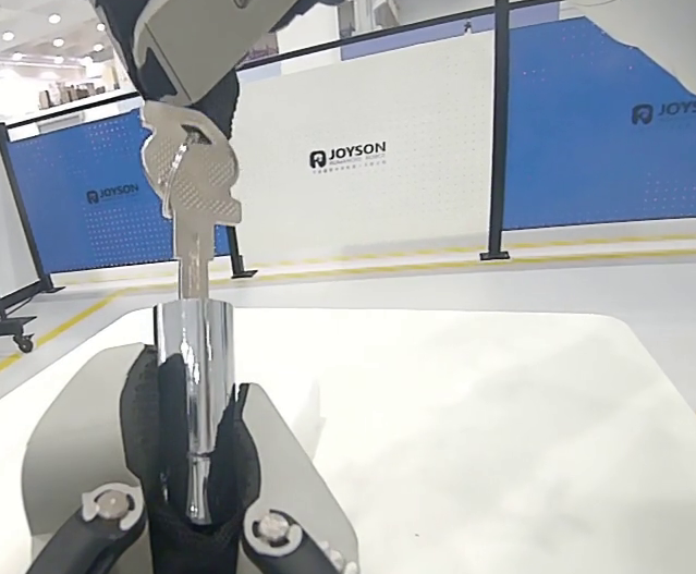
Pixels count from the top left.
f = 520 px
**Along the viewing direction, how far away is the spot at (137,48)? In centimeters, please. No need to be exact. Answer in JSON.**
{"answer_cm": 12}

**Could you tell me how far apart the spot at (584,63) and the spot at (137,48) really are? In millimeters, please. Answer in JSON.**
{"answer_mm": 3147}

